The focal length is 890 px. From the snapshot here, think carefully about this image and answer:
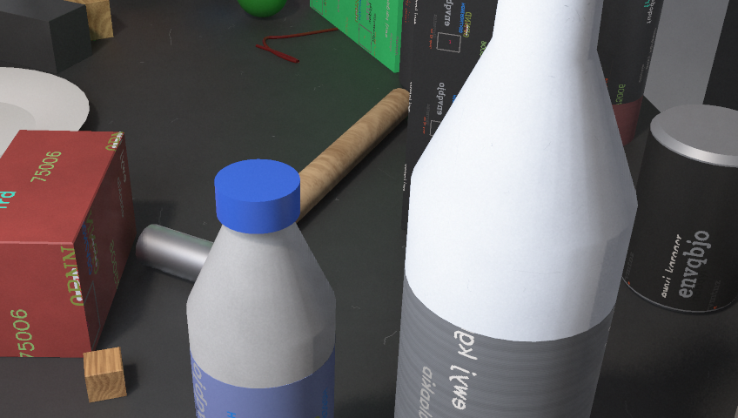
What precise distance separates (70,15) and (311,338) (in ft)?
1.945

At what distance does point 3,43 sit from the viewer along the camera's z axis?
825mm

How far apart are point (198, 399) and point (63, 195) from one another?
194 millimetres

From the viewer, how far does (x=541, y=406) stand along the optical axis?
306mm

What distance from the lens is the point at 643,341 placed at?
1.719 ft

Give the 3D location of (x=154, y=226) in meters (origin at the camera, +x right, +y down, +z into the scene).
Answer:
(-0.135, 0.011, 0.561)

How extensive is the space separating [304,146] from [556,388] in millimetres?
441

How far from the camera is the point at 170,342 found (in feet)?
1.668

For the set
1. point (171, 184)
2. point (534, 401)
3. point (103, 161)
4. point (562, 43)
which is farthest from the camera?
point (171, 184)

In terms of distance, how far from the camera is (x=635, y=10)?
66.7cm

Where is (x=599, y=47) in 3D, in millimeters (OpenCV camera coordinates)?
(177, -124, 685)

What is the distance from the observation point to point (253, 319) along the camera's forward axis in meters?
0.317

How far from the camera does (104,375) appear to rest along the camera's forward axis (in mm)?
459

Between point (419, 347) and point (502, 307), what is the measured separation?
0.043 metres

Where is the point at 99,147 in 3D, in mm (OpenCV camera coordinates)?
(-163, -37, 540)

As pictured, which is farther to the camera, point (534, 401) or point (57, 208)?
point (57, 208)

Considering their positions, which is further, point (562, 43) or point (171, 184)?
point (171, 184)

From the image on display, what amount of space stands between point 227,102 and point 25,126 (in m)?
0.167

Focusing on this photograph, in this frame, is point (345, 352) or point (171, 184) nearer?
point (345, 352)

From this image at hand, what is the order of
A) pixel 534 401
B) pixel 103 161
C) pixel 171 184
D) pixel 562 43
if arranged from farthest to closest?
pixel 171 184 → pixel 103 161 → pixel 534 401 → pixel 562 43

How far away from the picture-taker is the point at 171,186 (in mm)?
654

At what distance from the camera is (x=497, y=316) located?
0.285 m

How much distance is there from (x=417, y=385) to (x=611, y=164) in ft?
0.353
